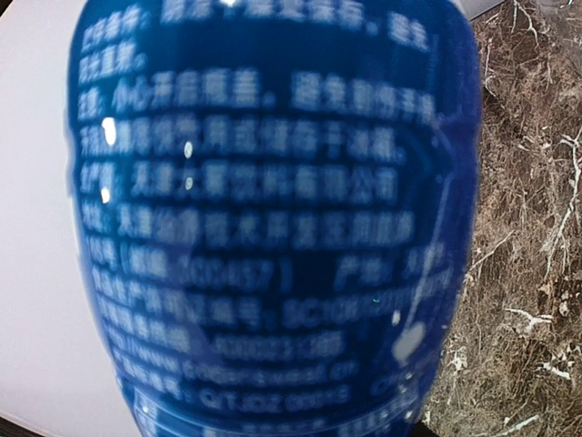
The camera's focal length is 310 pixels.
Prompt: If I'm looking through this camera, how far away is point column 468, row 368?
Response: Somewhere near 12.9 inches.

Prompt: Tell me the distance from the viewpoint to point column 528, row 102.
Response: It's 14.2 inches away.

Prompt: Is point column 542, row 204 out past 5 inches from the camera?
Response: yes

